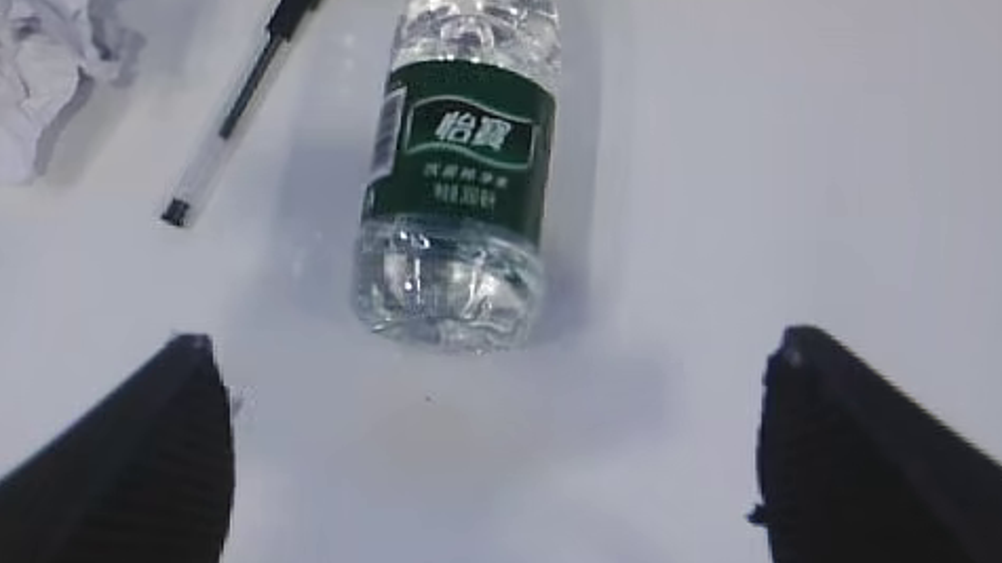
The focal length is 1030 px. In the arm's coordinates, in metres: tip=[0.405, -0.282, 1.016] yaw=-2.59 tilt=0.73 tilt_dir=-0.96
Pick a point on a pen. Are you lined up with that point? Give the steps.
Pen: pixel (262, 60)
Where the gripper would land, going straight down: (510, 433)
Error right in the image ~ -0.094 m
Error up in the image ~ 0.141 m
Image right, in the arm's axes = (cos(yaw), sin(yaw)) = (cos(-2.59), sin(-2.59)) = (-0.852, -0.524)
Image up, in the arm's axes = (-sin(yaw), cos(yaw)) = (0.524, -0.852)
Move = error right * image right + error up * image up = -0.094 * (-0.852, -0.524) + 0.141 * (0.524, -0.852) = (0.154, -0.071) m
Target = tip + move = (0.405, -0.282) + (0.154, -0.071) = (0.559, -0.353) m
Length of the move = sqrt(0.154**2 + (-0.071)**2) = 0.170 m
Lined up (within 0.02 m)? 0.170 >= 0.02, so no
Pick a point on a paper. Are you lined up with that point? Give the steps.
Paper: pixel (26, 15)
Where the gripper would land, going straight down: (510, 433)
Error right in the image ~ -0.168 m
Error up in the image ~ 0.143 m
Image right, in the arm's axes = (cos(yaw), sin(yaw)) = (cos(-2.59), sin(-2.59)) = (-0.852, -0.524)
Image up, in the arm's axes = (-sin(yaw), cos(yaw)) = (0.524, -0.852)
Move = error right * image right + error up * image up = -0.168 * (-0.852, -0.524) + 0.143 * (0.524, -0.852) = (0.218, -0.034) m
Target = tip + move = (0.405, -0.282) + (0.218, -0.034) = (0.623, -0.316) m
Length of the move = sqrt(0.218**2 + (-0.034)**2) = 0.221 m
Lined up (within 0.02 m)? 0.221 >= 0.02, so no
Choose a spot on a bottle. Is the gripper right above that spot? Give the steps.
Bottle: pixel (463, 150)
Where the gripper would land, going straight down: (510, 433)
Error right in the image ~ -0.013 m
Error up in the image ~ 0.084 m
Image right, in the arm's axes = (cos(yaw), sin(yaw)) = (cos(-2.59), sin(-2.59)) = (-0.852, -0.524)
Image up, in the arm's axes = (-sin(yaw), cos(yaw)) = (0.524, -0.852)
Move = error right * image right + error up * image up = -0.013 * (-0.852, -0.524) + 0.084 * (0.524, -0.852) = (0.055, -0.065) m
Target = tip + move = (0.405, -0.282) + (0.055, -0.065) = (0.460, -0.347) m
Length of the move = sqrt(0.055**2 + (-0.065)**2) = 0.085 m
Lined up (within 0.02 m)? 0.085 >= 0.02, so no
